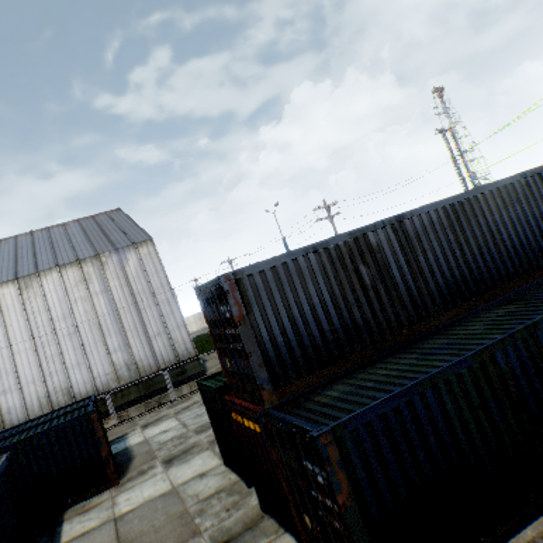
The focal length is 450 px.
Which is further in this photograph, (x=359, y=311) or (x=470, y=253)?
(x=470, y=253)

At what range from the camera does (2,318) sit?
29.2 m

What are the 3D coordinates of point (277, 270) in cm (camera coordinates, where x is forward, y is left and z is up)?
(1043, -11, 4)

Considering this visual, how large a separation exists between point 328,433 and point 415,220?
6.72 m

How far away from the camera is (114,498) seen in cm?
1634

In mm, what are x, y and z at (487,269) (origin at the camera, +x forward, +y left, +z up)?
(12829, -5787, 105)

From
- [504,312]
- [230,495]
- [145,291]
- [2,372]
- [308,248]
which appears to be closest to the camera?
[308,248]

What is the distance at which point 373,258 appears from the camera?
11492 millimetres

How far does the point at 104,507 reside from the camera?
52.1 ft

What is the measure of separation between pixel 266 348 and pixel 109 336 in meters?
24.0

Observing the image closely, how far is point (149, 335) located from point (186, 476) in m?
16.9

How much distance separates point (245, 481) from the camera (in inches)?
546

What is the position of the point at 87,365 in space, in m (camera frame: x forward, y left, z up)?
(29.87, 12.44, -6.26)

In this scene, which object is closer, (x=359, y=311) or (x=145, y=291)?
(x=359, y=311)

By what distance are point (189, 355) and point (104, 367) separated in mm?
5824

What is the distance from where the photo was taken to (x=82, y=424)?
17.5 m

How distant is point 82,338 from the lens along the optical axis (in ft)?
99.9

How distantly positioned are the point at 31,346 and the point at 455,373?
1121 inches

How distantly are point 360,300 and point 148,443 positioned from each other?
50.6 feet

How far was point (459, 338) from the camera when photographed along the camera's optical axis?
10.6 m

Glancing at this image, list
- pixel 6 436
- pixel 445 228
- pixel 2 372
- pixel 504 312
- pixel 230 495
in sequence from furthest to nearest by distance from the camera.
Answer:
1. pixel 2 372
2. pixel 6 436
3. pixel 230 495
4. pixel 445 228
5. pixel 504 312

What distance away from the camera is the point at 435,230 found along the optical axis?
487 inches

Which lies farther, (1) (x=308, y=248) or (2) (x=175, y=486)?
(2) (x=175, y=486)
